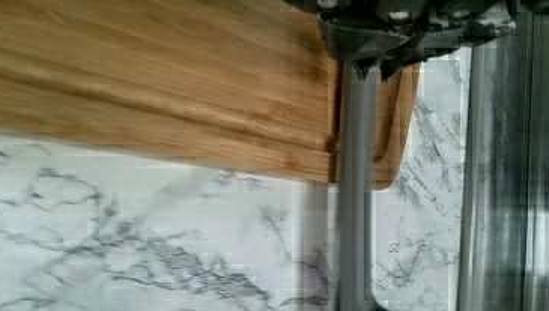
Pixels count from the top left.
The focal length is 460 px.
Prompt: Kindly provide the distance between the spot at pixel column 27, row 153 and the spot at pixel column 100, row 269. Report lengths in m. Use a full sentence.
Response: Measured in 3D, the distance from the spot at pixel column 27, row 153 to the spot at pixel column 100, row 269 is 0.050 m.

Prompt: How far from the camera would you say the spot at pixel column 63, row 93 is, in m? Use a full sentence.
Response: The distance from the camera to the spot at pixel column 63, row 93 comes out to 0.154 m.

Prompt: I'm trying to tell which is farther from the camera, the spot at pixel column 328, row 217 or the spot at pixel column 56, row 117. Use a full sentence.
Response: Between the spot at pixel column 328, row 217 and the spot at pixel column 56, row 117, the one lying at greater depth is the spot at pixel column 328, row 217.

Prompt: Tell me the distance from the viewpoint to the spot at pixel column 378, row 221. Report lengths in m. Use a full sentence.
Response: The spot at pixel column 378, row 221 appears at a camera distance of 0.278 m.

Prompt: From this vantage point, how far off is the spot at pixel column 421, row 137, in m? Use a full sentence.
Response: The spot at pixel column 421, row 137 lies at roughly 0.309 m from the camera.

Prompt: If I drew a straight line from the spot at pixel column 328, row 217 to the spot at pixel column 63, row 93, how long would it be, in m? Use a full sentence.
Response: The distance of the spot at pixel column 328, row 217 from the spot at pixel column 63, row 93 is about 0.149 m.

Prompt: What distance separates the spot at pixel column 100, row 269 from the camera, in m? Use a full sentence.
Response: The depth at the spot at pixel column 100, row 269 is 0.179 m.

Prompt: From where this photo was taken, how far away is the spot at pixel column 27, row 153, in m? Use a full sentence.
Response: The depth of the spot at pixel column 27, row 153 is 0.164 m.

